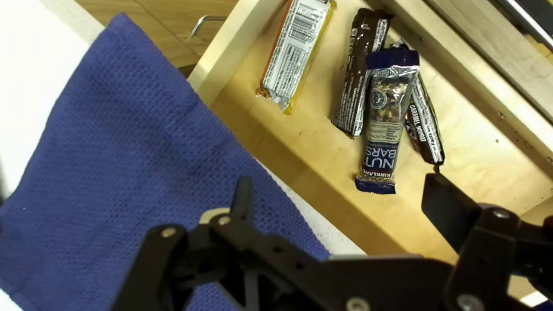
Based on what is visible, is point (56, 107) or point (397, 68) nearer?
point (56, 107)

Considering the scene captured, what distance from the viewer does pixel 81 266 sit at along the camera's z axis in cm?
30.4

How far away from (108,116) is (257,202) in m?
0.127

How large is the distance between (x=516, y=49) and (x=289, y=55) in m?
0.185

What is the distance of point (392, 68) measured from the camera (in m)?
0.291

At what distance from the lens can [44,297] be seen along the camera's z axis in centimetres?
33.6

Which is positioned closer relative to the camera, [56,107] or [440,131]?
[56,107]

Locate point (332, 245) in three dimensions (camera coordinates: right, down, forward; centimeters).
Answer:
(4.3, 7.6, 25.8)

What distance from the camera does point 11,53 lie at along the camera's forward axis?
0.773ft

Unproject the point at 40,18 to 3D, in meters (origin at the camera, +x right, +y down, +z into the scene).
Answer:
(-0.167, -0.093, 0.220)

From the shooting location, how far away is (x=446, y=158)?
13.57 inches

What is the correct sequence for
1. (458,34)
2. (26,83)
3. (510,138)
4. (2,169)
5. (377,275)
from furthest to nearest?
(510,138) > (2,169) > (26,83) > (458,34) > (377,275)

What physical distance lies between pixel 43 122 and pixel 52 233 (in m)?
0.111

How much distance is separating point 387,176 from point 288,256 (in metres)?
0.285

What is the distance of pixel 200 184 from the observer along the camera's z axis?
9.28 inches

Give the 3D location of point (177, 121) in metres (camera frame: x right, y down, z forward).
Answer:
(-0.072, -0.022, 0.223)

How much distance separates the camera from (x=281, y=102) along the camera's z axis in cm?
35.4

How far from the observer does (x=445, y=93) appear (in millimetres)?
322

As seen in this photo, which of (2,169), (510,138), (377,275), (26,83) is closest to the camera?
(377,275)

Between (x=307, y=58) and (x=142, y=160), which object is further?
(x=307, y=58)

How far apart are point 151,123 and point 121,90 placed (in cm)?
3.1

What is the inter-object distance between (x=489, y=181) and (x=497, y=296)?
0.327m

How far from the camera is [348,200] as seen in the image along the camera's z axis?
0.389m
